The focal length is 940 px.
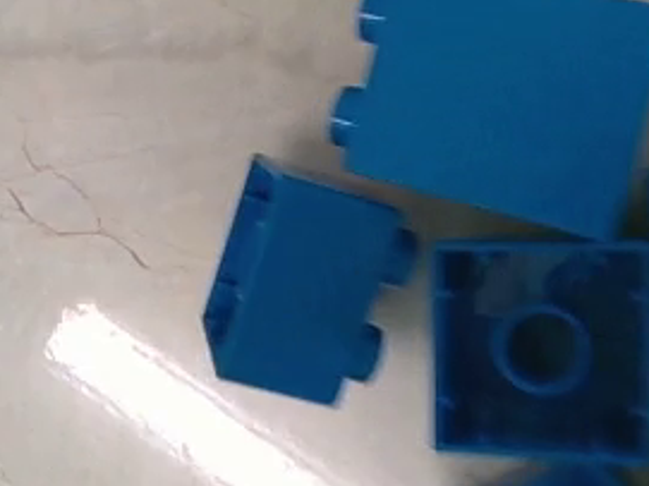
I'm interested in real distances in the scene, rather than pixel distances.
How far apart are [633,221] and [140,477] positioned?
10.3 centimetres

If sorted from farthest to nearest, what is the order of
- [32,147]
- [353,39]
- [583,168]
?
[32,147] > [353,39] > [583,168]

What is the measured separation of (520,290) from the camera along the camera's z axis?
139mm

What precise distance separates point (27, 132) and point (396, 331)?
0.084 metres

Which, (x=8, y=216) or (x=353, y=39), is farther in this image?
(x=8, y=216)

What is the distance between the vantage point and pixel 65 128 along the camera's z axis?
184mm

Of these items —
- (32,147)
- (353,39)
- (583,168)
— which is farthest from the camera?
(32,147)

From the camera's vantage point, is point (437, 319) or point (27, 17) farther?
point (27, 17)

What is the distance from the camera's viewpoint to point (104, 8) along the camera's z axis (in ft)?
0.592

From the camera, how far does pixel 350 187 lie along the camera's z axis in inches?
6.61

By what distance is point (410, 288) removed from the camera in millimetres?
165

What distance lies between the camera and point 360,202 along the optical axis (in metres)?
0.137

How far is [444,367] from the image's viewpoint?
139 millimetres

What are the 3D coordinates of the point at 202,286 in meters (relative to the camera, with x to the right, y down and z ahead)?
(-0.023, 0.008, 0.176)

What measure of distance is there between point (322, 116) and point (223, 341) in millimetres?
49

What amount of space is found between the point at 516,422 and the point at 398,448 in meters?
0.033

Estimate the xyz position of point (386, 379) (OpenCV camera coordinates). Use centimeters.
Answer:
(1.1, 2.4, 16.7)

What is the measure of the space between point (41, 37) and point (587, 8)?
0.109 meters

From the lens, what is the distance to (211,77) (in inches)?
6.86

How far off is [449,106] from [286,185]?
0.026 m

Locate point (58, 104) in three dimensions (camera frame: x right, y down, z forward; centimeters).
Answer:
(-5.2, -2.7, 18.4)

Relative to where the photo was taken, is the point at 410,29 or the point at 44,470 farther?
the point at 44,470

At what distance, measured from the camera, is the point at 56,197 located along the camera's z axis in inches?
7.28
